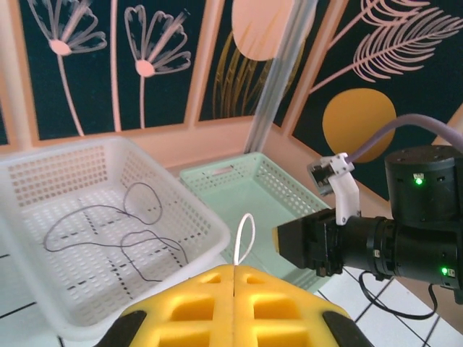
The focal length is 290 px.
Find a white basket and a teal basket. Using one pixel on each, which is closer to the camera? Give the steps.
White basket: at (82, 285), depth ≈ 43.3 cm
Teal basket: at (241, 184), depth ≈ 74.6 cm
Depths: 43.3 < 74.6
Answer: white basket
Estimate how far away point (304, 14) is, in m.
0.697
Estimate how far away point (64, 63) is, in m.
0.463
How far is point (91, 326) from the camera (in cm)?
30.2
